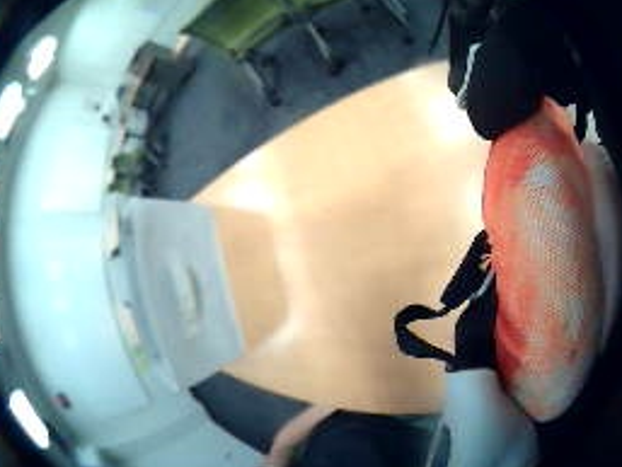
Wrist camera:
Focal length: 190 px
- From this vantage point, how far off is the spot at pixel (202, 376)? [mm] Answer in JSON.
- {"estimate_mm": 230}
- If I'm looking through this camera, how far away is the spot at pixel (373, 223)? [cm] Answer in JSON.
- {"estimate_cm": 20.7}
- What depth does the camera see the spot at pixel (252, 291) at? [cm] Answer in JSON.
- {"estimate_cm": 29.3}
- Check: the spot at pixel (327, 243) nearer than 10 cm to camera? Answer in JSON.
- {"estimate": false}
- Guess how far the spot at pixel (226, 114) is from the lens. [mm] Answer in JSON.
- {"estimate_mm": 1120}
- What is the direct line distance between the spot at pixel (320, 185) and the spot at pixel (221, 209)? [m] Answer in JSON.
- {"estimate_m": 0.184}
